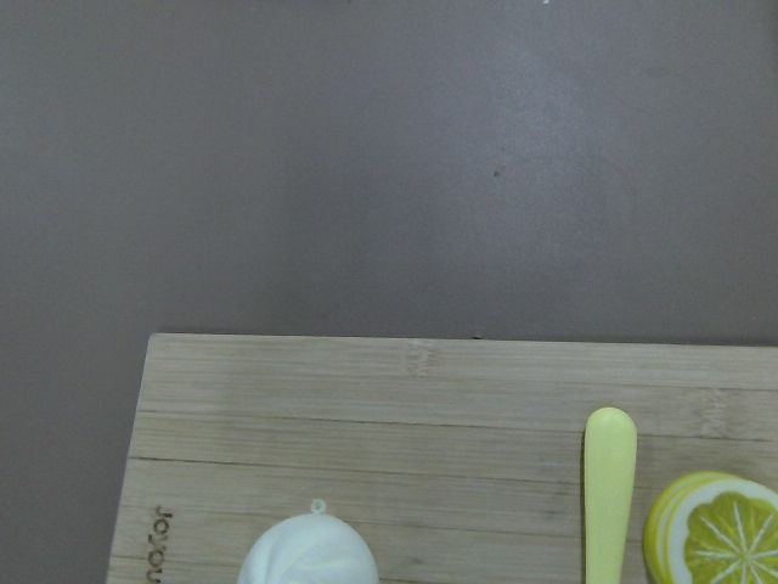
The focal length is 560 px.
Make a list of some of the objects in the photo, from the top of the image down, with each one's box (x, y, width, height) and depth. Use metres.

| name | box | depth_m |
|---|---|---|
| wooden cutting board | [108, 335, 670, 249] | 0.261 |
| yellow knife | [584, 408, 53, 176] | 0.250 |
| lemon slice | [644, 472, 134, 112] | 0.227 |
| white toy bun | [238, 500, 141, 84] | 0.230 |

